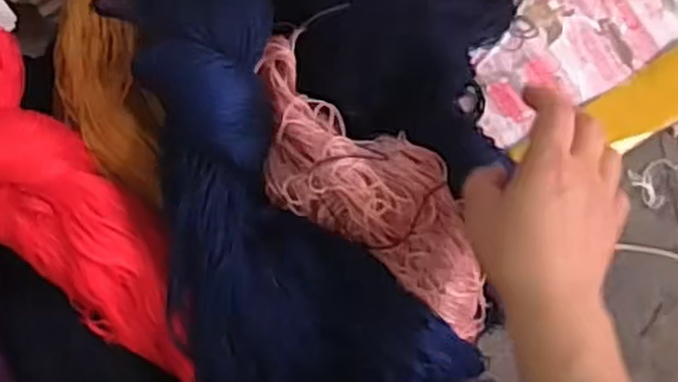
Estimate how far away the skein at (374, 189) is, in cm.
49.1
